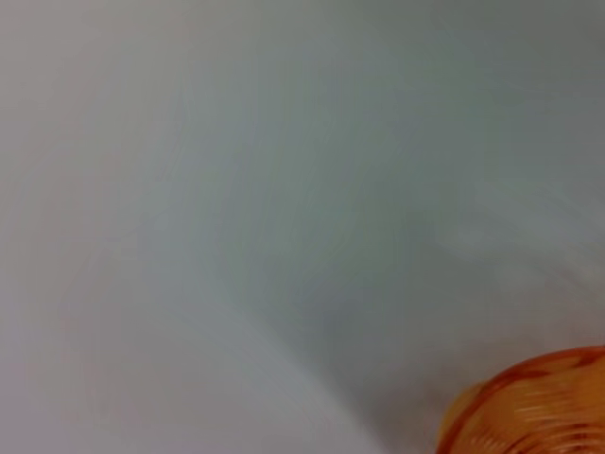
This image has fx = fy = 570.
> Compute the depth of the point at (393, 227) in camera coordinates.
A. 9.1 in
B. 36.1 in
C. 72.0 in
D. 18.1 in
A.
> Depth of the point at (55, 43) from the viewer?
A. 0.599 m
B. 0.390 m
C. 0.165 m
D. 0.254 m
D.
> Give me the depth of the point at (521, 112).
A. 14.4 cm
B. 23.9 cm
B.
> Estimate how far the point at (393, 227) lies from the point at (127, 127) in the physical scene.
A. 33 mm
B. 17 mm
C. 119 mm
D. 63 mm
C.
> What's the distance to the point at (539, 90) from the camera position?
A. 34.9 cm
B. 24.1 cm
B.
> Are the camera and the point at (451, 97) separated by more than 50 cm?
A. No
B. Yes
A.
